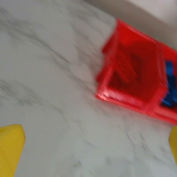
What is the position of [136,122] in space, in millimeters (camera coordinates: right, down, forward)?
(108, 76, 319)

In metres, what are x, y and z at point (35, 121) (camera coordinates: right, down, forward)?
(-0.088, 0.055, 0.245)

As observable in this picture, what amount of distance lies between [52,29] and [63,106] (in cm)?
19.0

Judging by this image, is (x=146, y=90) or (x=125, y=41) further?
(x=125, y=41)

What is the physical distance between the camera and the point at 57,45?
0.328 meters

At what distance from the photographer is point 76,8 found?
1.332ft

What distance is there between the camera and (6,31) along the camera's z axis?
297 mm

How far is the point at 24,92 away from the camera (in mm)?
259

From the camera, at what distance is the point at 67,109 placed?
0.899 ft

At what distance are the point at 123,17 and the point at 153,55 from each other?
218 millimetres

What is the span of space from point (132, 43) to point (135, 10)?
16.5cm

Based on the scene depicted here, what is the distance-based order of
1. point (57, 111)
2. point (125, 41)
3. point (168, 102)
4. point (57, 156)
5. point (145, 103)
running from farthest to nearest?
point (125, 41) > point (168, 102) > point (145, 103) > point (57, 111) > point (57, 156)

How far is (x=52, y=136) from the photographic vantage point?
0.802 ft

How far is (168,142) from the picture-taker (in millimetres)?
328

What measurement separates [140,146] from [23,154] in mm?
220

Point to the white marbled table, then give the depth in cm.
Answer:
[44,92], 27.2 cm

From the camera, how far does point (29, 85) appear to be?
0.876 ft

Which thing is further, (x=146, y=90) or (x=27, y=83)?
(x=146, y=90)
